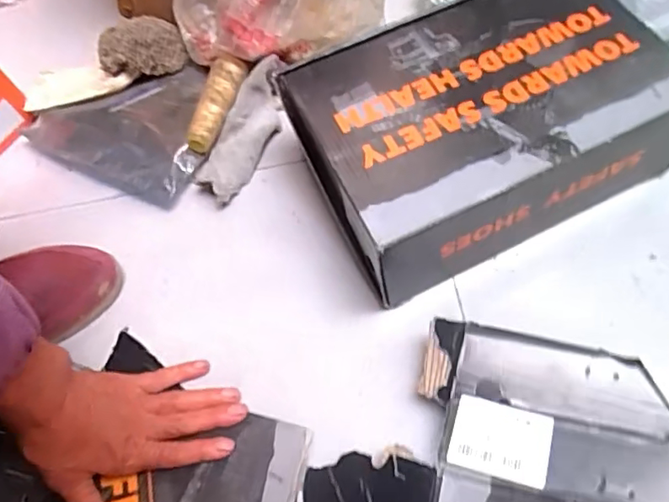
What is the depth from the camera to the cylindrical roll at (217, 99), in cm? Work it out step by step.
Opposite edges: (235, 57), (191, 151)
Actual size across the line of sight: about 11.1 cm
Size in the image = sqrt((235 - 191)^2 + (151 - 57)^2) = 104 px
Focal length: about 550 px
Distance = focal length * actual size / size in the image = 550 * 11.1 / 104 = 58.7 cm
